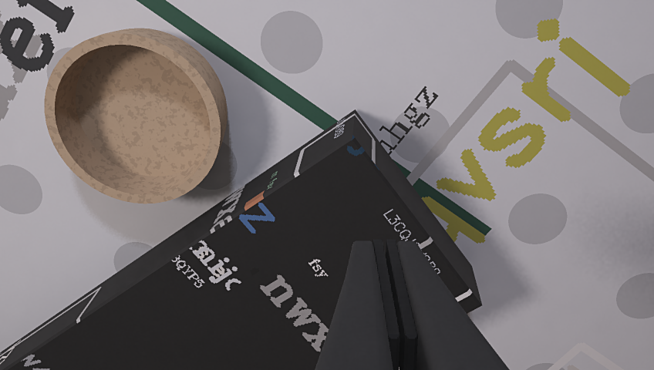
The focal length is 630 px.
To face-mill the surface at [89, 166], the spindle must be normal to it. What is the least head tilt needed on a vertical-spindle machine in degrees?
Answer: 87
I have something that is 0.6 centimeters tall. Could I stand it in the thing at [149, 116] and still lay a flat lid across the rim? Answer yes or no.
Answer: Yes.
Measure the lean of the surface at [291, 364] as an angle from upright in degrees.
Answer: 90
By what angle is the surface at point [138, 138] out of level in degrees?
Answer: 0
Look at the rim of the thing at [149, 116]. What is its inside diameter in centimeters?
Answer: 4.4
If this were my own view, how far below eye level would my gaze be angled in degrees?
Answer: 65
